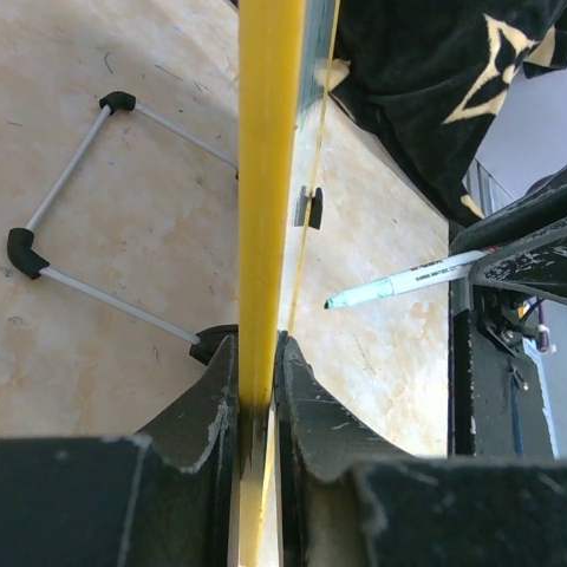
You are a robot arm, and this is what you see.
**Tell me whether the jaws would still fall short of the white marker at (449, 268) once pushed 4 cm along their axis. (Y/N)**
Y

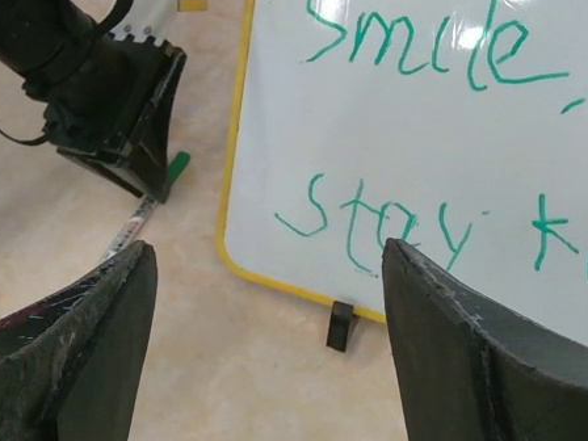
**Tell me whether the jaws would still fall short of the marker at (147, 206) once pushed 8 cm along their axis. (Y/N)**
Y

